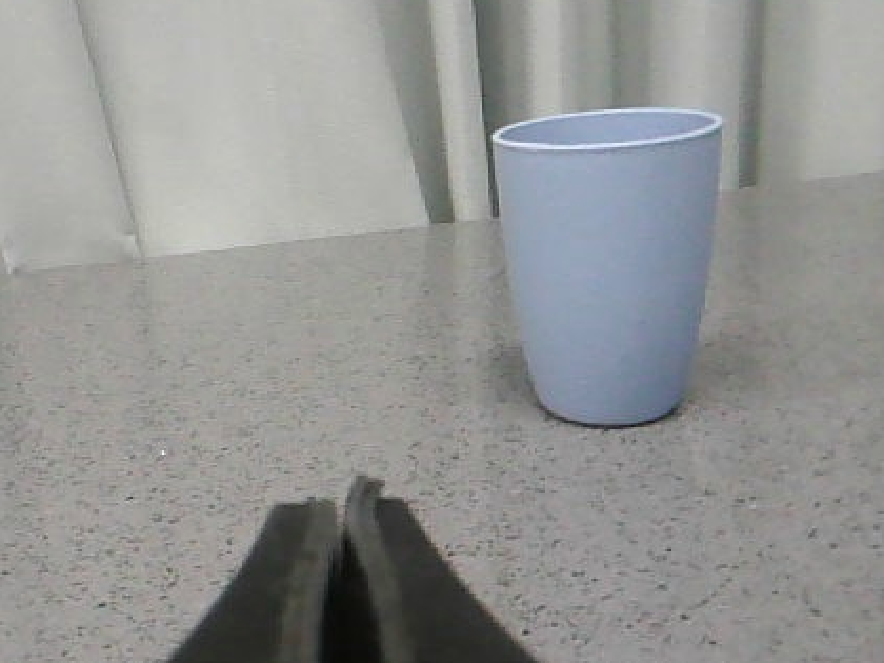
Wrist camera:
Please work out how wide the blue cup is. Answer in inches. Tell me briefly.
The blue cup is roughly 2.7 inches across.
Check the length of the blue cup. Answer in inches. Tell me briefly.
At its longest, the blue cup measures roughly 4.8 inches.
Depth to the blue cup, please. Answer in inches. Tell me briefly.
Measured from the camera, the blue cup is 13.3 inches away.
